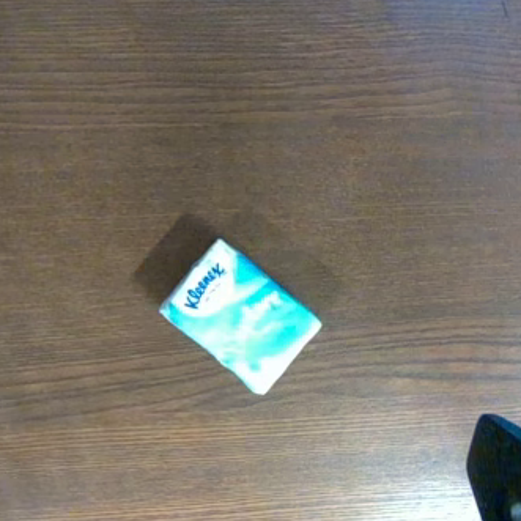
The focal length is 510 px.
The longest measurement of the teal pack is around 2.8 inches.
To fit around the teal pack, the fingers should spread 2.0 inches.
